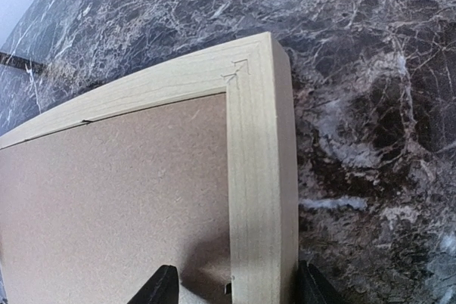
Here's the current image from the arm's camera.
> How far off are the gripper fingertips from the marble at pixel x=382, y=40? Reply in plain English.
The marble at pixel x=382, y=40 is 0.113 m away.
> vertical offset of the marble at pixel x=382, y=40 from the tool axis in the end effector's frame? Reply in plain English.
The gripper should go 0.088 m up.
